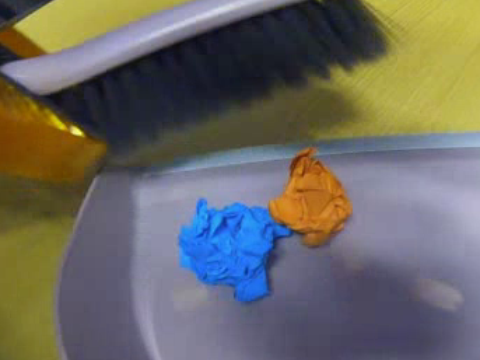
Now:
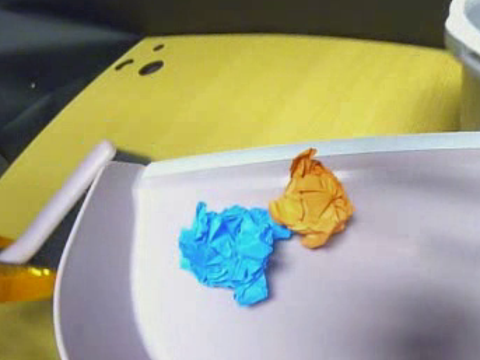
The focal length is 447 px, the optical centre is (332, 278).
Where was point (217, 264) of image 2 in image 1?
moved
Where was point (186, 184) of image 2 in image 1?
moved
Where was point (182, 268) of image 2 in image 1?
moved
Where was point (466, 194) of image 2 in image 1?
moved
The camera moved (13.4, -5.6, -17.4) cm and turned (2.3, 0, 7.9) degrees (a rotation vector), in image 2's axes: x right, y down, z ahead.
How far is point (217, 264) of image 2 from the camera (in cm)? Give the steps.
Same point in image 1: it moved, so can't triangulate
Estimated depth ≈ 16.8 cm
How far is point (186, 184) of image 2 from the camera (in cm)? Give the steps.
Same point in image 1: it moved, so can't triangulate
Estimated depth ≈ 17.8 cm
